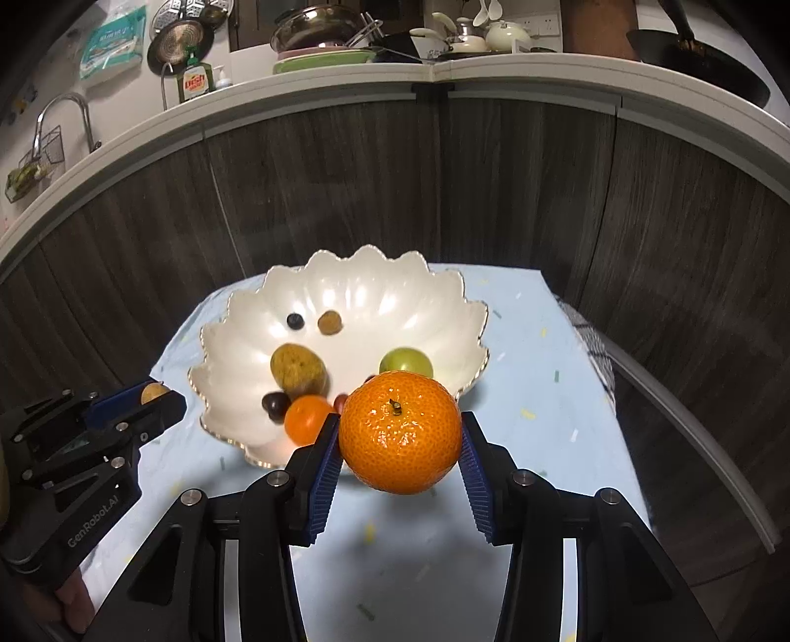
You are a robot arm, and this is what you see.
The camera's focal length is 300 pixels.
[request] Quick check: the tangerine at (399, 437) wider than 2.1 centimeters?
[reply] yes
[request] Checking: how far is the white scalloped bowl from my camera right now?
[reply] 35.7 centimeters
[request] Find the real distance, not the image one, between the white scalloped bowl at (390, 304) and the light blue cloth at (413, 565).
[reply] 27.4 centimeters
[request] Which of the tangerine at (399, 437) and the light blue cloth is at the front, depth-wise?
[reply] the tangerine
